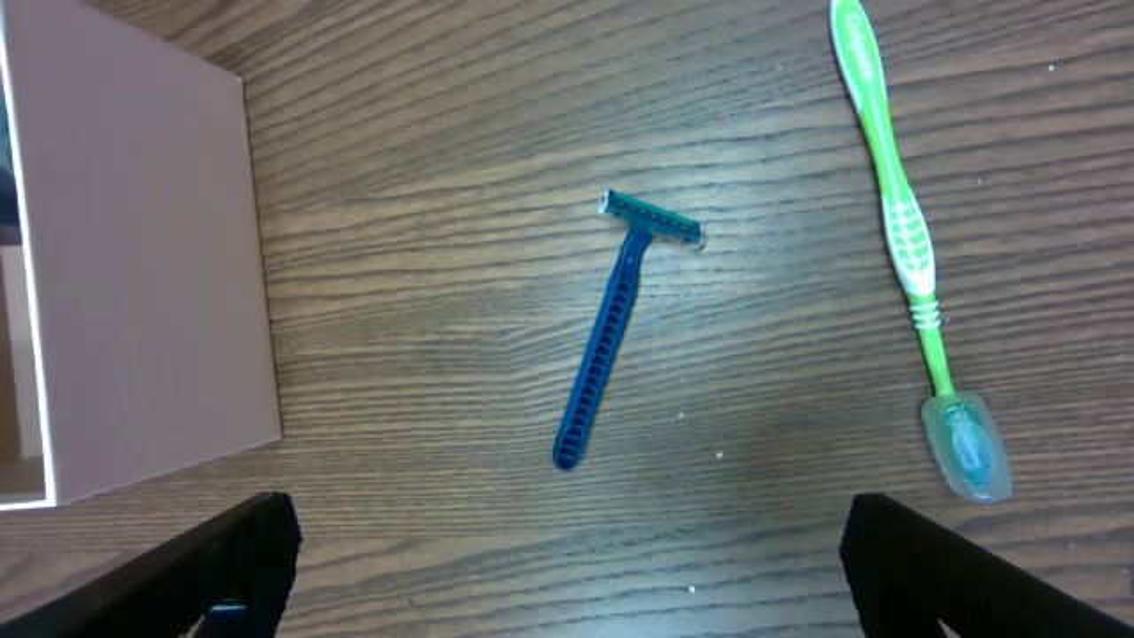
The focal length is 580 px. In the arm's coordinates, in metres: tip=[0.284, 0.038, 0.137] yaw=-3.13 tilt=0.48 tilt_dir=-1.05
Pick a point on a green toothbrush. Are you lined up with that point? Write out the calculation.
Green toothbrush: pixel (963, 433)
Going straight down, the gripper lands at: (649, 395)
Offset right in the image ≈ 0.106 m
Offset up in the image ≈ -0.004 m
Image right, in the arm's axes = (cos(yaw), sin(yaw)) = (cos(-3.13), sin(-3.13)) = (-1.000, -0.012)
Image up, in the arm's axes = (-sin(yaw), cos(yaw)) = (0.012, -1.000)
Move = offset right * image right + offset up * image up = 0.106 * (-1.000, -0.012) + (-0.004) * (0.012, -1.000) = (-0.106, 0.003) m
Target = tip + move = (0.284, 0.038) + (-0.106, 0.003) = (0.178, 0.041) m
Distance to move = sqrt((-0.106)^2 + 0.003^2) = 0.106 m
Lined up (within 0.02 m)? 0.106 >= 0.02, so no
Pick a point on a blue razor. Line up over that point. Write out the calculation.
Blue razor: pixel (651, 220)
Going straight down, the gripper lands at: (649, 395)
Offset right in the image ≈ 0.001 m
Offset up in the image ≈ 0.071 m
Image right, in the arm's axes = (cos(yaw), sin(yaw)) = (cos(-3.13), sin(-3.13)) = (-1.000, -0.012)
Image up, in the arm's axes = (-sin(yaw), cos(yaw)) = (0.012, -1.000)
Move = offset right * image right + offset up * image up = 0.001 * (-1.000, -0.012) + 0.071 * (0.012, -1.000) = (0.000, -0.071) m
Target = tip + move = (0.284, 0.038) + (0.000, -0.071) = (0.284, -0.033) m
Distance to move = sqrt(0.000^2 + (-0.071)^2) = 0.071 m
Lined up before moving (within 0.02 m)? 0.071 >= 0.02, so no
